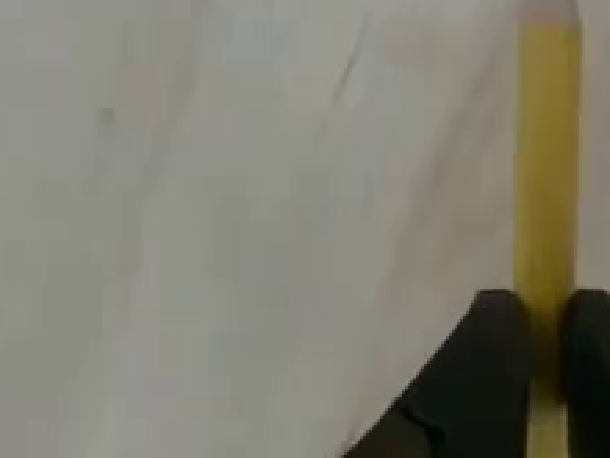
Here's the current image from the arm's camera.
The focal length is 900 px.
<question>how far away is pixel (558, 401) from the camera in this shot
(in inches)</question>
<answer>3.4 inches</answer>
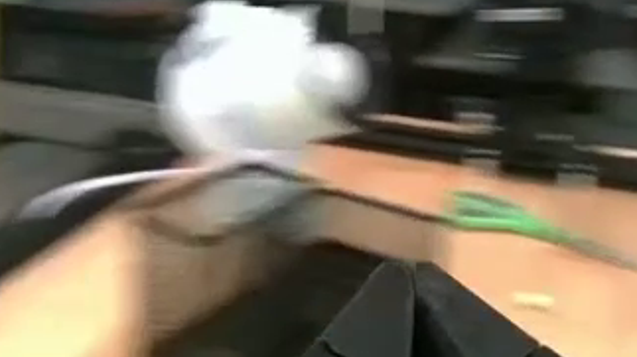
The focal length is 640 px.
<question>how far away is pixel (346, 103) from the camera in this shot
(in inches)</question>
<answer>21.0 inches</answer>
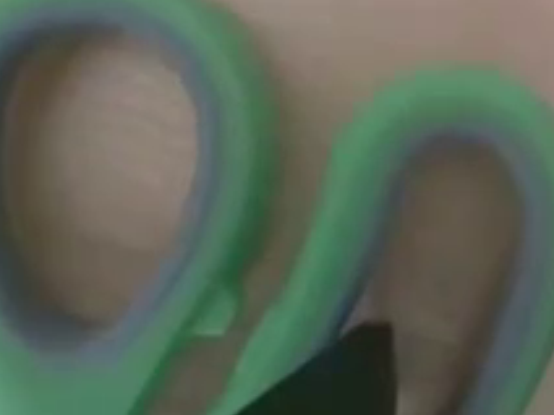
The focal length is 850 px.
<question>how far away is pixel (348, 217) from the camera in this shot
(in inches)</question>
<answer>3.8 inches</answer>
